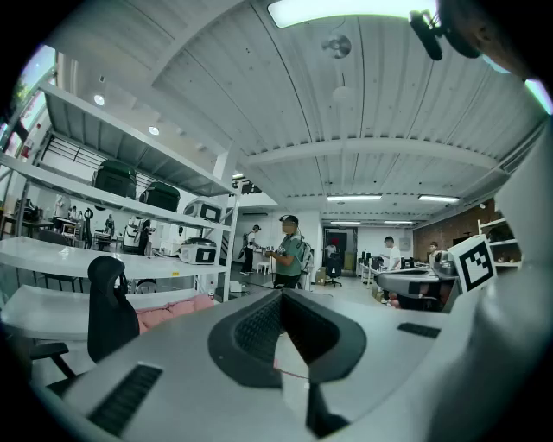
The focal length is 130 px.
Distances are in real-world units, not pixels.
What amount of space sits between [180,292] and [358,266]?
614.0 centimetres

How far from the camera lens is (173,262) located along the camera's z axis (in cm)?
99.7

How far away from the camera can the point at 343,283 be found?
424.0cm

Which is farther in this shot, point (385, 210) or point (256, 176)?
point (385, 210)

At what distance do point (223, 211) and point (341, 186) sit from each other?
2424 mm

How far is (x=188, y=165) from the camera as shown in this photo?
2.868 feet

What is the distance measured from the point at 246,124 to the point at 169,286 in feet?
10.936

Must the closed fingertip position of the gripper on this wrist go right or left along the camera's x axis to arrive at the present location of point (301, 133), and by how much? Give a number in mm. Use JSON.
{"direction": "right", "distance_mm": 321}

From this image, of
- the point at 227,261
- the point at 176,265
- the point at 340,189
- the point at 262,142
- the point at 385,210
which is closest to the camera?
the point at 176,265

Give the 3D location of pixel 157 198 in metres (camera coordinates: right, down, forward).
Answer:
(-0.955, -0.196, 0.810)

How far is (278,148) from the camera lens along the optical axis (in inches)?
79.69

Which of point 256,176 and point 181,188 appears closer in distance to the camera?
point 181,188

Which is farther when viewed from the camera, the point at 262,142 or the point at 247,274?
the point at 247,274

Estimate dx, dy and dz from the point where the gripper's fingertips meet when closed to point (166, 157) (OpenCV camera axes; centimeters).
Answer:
(-88.0, -56.3, 66.1)

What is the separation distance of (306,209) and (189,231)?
393.3cm

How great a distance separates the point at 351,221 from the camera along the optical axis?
14.867 feet

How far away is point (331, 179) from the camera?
2717mm

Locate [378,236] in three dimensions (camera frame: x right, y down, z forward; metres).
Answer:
(4.215, 0.601, 4.748)

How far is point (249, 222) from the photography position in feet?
17.539

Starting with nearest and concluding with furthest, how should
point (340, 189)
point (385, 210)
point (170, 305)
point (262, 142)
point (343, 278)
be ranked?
point (170, 305) < point (262, 142) < point (340, 189) < point (385, 210) < point (343, 278)

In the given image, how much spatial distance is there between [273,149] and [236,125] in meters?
0.725

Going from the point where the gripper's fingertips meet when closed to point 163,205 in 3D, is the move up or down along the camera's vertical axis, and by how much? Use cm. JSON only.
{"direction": "up", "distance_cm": 19.9}

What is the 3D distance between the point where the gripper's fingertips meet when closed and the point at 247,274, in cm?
445.5

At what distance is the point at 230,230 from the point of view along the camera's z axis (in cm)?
134.5

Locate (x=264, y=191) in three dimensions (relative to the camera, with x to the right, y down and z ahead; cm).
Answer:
(-33.8, -79.2, 320.2)

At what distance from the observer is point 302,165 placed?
240.4 cm

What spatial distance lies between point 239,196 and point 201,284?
1.232 meters
